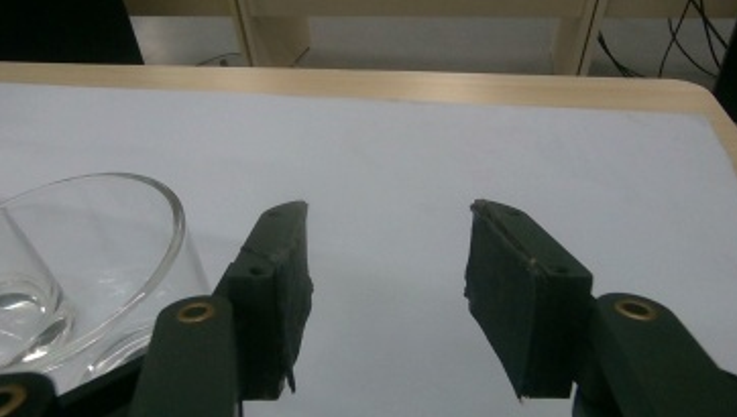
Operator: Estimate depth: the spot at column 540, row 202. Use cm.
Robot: 24.5 centimeters
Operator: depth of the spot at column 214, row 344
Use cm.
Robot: 6.1 centimeters
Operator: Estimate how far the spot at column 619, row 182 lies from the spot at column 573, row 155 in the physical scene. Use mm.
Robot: 32 millimeters
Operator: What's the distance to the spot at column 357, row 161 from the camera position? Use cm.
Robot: 28.4 centimeters
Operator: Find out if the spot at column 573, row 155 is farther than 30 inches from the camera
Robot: no
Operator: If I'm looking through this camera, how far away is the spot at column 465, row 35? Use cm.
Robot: 223.4 centimeters
